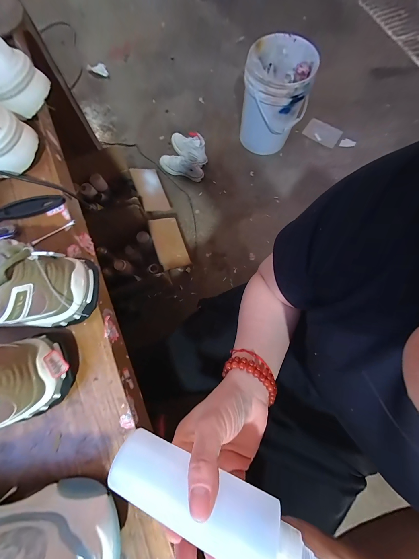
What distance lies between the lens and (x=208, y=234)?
3.758ft

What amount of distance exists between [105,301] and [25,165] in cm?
24.6

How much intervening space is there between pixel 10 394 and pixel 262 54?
1.420m

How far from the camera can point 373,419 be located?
214 millimetres

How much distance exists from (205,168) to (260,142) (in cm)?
31.6

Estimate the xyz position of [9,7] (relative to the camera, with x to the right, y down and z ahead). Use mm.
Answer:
(-364, -495, 408)

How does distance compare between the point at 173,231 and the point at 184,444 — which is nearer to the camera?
the point at 184,444

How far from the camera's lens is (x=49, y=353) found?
0.254 meters

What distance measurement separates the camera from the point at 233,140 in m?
1.215

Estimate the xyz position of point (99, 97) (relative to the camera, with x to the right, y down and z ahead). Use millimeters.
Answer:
(-637, -1057, 1305)

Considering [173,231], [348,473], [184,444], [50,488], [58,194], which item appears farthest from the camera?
[173,231]

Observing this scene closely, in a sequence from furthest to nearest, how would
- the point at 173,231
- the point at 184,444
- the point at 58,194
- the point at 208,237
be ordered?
the point at 208,237 > the point at 173,231 > the point at 58,194 > the point at 184,444

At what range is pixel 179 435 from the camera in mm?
227

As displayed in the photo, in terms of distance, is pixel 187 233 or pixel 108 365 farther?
pixel 187 233

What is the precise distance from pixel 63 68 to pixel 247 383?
2267mm

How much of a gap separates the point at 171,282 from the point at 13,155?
76.6cm

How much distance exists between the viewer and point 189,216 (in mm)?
1167

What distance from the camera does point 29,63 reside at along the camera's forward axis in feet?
1.131

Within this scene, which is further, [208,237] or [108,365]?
[208,237]

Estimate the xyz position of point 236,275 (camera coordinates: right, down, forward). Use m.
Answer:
(0.132, -0.021, 1.093)

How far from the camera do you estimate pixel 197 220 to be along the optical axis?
1173 millimetres

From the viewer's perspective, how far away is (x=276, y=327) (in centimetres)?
33.4

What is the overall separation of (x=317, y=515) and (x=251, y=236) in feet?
3.227
